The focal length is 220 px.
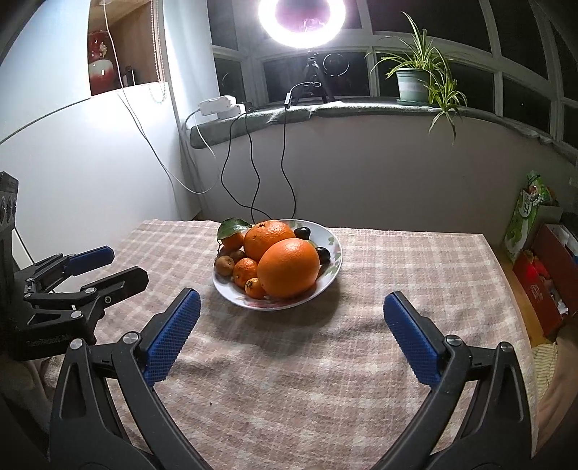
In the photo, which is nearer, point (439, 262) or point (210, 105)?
point (439, 262)

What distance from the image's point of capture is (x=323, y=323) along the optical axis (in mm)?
239

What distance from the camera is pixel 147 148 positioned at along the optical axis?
1.816 ft

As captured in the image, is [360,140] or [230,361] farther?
[360,140]

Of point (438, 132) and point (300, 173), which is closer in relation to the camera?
point (438, 132)

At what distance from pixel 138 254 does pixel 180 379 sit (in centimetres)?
33.0

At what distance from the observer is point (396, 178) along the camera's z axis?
585mm

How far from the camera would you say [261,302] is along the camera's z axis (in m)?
0.247

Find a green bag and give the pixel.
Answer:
(525, 221)

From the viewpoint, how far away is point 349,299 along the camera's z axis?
0.263 m

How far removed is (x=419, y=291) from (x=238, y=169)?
0.614 metres

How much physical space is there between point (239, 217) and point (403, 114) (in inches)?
25.05

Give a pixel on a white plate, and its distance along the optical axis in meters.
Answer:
(334, 249), 0.301 meters

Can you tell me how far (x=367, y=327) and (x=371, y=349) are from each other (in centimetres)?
2.8

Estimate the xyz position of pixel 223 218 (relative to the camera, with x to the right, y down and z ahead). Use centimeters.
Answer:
(-25.3, -3.9, 82.0)

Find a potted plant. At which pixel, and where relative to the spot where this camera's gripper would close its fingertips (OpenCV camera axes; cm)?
(412, 83), offset (34.4, -44.8, 33.3)

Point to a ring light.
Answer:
[302, 21]

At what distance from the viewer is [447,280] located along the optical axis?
0.824 ft

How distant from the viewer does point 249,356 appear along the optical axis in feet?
0.682

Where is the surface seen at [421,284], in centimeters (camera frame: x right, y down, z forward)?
(17.7, 7.6, 25.8)

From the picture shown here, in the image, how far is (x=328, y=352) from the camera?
0.207 m

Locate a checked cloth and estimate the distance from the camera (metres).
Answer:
(289, 379), 0.183 metres
